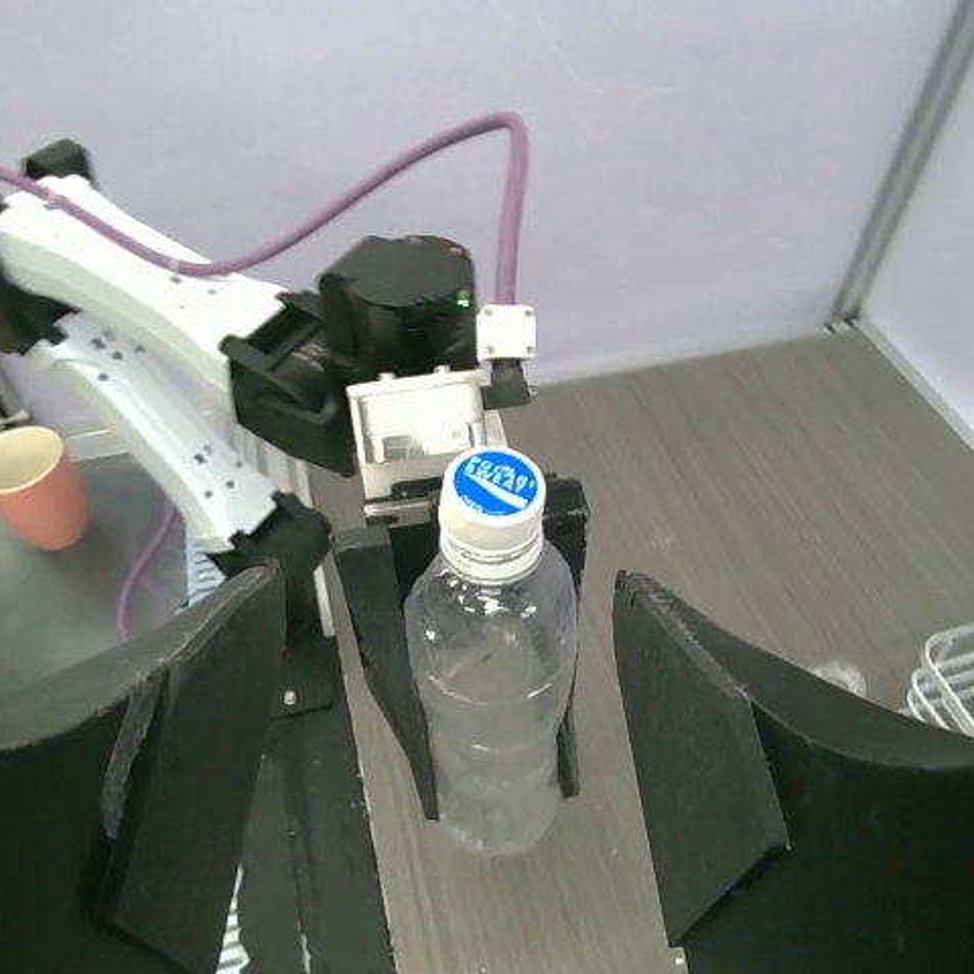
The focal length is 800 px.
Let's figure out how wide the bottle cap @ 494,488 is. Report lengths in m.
approximately 0.029 meters
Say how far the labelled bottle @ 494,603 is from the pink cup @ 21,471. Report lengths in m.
approximately 0.663 meters
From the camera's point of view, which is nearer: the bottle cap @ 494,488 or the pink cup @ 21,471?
the bottle cap
